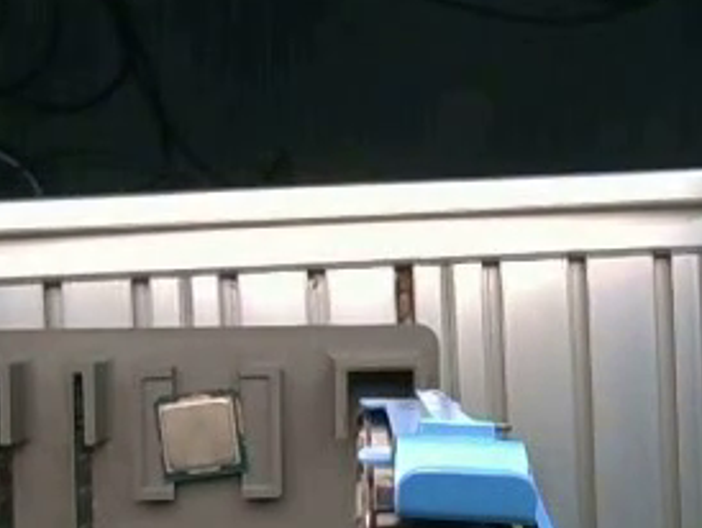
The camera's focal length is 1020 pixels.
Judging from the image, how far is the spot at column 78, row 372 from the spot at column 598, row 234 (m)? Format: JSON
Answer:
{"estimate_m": 0.24}
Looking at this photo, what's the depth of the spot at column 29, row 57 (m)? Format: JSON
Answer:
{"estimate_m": 1.32}
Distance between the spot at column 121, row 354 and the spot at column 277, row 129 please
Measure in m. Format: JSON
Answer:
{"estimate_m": 0.89}
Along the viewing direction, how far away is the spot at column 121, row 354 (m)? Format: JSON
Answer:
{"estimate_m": 0.45}
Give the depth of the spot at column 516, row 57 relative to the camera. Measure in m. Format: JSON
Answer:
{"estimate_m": 1.32}
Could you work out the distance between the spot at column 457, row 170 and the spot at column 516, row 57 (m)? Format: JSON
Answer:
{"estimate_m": 0.16}
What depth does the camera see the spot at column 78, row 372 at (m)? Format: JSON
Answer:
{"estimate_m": 0.43}
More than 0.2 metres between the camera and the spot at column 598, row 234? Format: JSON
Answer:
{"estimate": true}
